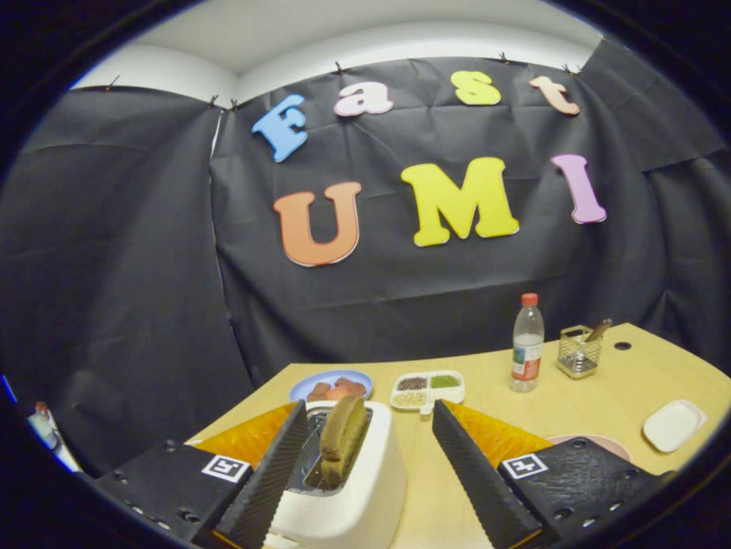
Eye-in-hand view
(1) Range to the spot at (399, 128)?
Solution: 820 millimeters
(2) I need to know if the white tray near (430, 389) is closer than 400 millimeters to the camera.
Solution: No
(3) which one is more distant the spot at (430, 192) or the blue plate near (330, 379)
Solution: The spot at (430, 192)
(4) I need the depth offset of the spot at (461, 253) relative to the spot at (566, 381), please.
Solution: 421 millimeters
(5) What's the depth to the spot at (395, 300)?
Solution: 859 millimeters
(6) Say the depth of the spot at (180, 177).
Solution: 739 millimeters
(7) Tell me the distance between the camera and the spot at (228, 442).
Solution: 78 millimeters
